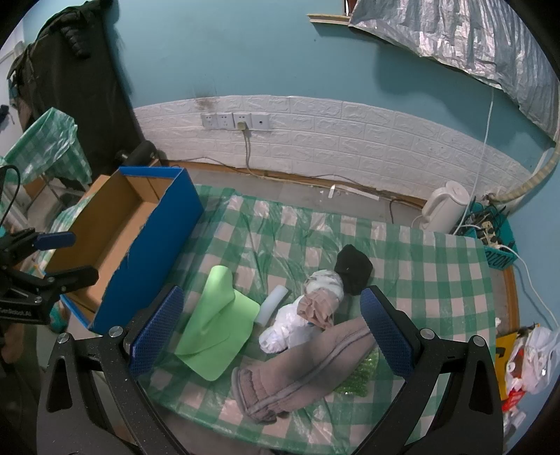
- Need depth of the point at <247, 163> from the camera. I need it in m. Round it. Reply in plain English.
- The z-distance from the camera to the point at <247, 163> is 1.05 m.
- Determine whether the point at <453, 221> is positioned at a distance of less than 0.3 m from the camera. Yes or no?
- no
